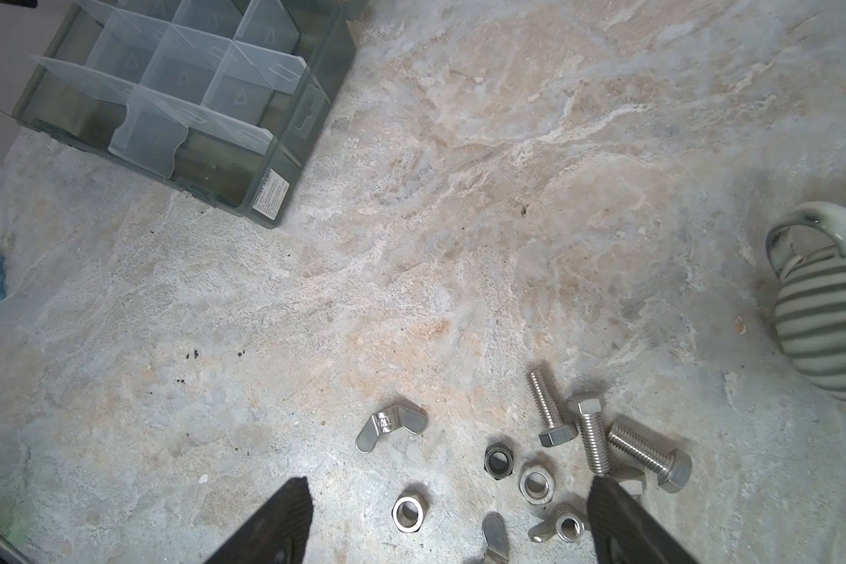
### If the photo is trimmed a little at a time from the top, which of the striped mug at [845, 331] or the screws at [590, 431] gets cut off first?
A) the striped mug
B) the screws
A

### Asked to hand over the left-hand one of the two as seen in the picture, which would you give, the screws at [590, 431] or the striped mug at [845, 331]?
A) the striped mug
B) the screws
B

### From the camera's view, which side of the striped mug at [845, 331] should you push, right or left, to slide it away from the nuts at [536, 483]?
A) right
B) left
B

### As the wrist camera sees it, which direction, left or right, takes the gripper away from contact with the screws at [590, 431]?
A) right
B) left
B

